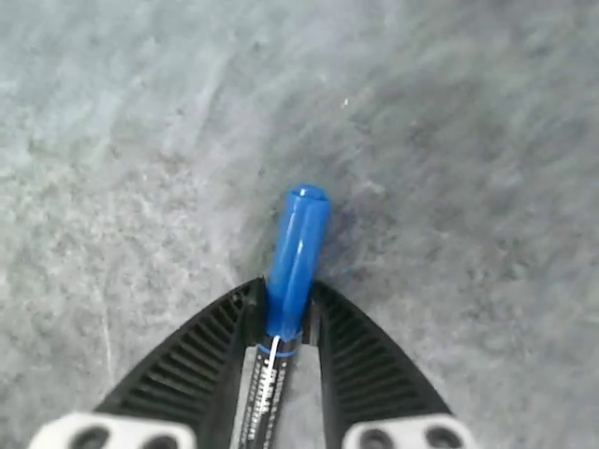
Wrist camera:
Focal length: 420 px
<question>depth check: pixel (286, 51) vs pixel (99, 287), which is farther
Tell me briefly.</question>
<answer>Pixel (99, 287) sits farther back.</answer>
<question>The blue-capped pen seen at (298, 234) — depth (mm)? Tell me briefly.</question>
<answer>That's 104 millimeters.</answer>
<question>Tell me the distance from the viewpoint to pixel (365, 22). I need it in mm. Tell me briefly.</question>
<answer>The camera is 104 millimeters from pixel (365, 22).</answer>
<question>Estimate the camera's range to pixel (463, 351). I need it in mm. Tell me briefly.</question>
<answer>About 117 millimeters from the camera.</answer>
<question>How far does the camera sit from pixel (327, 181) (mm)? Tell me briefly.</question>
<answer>It's roughly 113 millimeters from the lens.</answer>
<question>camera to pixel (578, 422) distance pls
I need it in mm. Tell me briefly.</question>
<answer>The depth is 118 millimeters.</answer>
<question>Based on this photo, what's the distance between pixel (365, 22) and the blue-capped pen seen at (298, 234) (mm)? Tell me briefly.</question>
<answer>Around 54 millimeters.</answer>
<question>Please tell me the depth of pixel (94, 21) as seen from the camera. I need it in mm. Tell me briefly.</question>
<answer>Roughly 114 millimeters from the viewpoint.</answer>
